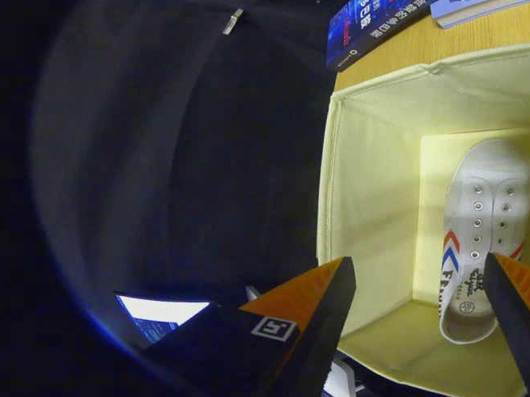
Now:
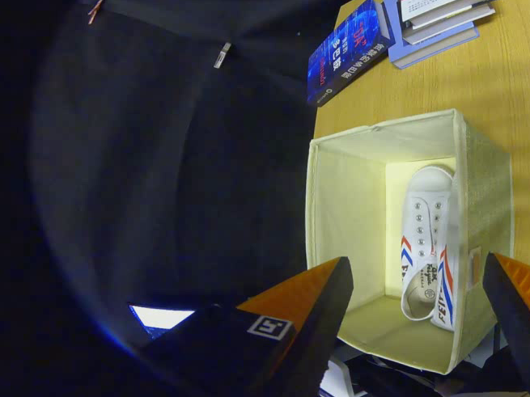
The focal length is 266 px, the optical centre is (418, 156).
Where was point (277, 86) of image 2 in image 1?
[291, 56]
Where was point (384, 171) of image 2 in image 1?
[421, 146]
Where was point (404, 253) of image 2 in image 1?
[448, 254]
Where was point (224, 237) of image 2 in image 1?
[222, 221]
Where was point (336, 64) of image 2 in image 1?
[364, 21]
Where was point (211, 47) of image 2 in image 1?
[221, 13]
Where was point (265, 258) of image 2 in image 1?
[266, 245]
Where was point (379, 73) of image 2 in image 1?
[418, 32]
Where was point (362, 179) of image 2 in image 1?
[399, 154]
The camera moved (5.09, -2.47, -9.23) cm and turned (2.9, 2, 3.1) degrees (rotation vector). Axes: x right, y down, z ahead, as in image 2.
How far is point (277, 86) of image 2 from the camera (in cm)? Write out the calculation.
Match in image 1: (291, 56)
Lens distortion: too large to triangulate
Depth by eye ≈ 89.0 cm
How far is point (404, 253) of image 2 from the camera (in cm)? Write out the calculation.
Match in image 1: (448, 254)
Lens distortion: too large to triangulate
Depth by eye ≈ 33.3 cm
